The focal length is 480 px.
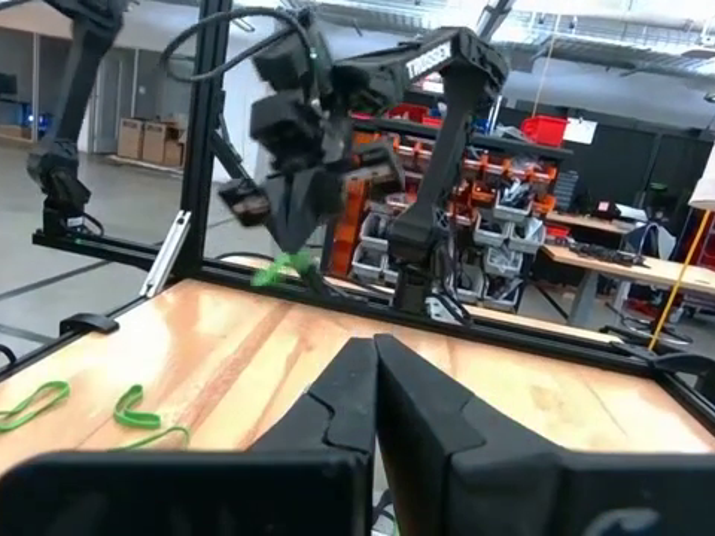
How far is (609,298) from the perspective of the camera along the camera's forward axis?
11.579 ft

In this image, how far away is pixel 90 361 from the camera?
0.456m

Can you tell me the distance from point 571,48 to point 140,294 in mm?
4530

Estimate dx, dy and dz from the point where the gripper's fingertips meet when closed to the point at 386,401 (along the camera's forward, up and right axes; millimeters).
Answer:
(-26, -4, 2)

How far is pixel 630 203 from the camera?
3.658 m

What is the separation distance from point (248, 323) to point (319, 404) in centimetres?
56.8

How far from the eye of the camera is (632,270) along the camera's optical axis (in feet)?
7.232

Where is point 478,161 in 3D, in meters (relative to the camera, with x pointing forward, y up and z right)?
(2.151, 0.466, 0.527)

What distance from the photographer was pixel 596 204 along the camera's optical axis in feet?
11.863

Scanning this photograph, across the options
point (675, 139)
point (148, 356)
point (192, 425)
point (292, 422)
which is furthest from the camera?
point (675, 139)

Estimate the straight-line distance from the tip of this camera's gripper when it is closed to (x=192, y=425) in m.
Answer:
0.340

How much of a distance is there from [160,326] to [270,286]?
21.2 centimetres

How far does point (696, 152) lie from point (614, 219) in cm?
80.1

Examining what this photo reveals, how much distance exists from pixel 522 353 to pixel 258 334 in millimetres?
380

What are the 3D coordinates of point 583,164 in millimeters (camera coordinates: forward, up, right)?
(3659, 763, 1656)

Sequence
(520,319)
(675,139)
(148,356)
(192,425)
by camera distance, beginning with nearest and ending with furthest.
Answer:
(192,425)
(148,356)
(520,319)
(675,139)

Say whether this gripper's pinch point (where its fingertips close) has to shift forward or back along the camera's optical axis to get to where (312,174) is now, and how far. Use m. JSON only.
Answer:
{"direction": "forward", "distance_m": 0.315}

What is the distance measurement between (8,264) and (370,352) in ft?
11.314

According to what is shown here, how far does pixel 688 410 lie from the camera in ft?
2.041

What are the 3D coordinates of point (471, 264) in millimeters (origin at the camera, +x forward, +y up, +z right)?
(2304, 17, 530)

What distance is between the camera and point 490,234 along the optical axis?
2129 mm

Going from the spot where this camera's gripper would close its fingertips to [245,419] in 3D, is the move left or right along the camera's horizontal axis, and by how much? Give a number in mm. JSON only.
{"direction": "left", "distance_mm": 103}

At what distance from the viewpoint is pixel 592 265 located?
219.5 cm

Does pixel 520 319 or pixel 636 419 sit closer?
pixel 636 419

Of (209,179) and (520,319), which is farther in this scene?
(520,319)

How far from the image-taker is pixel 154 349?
0.505 m

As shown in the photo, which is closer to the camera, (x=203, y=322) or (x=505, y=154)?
(x=203, y=322)
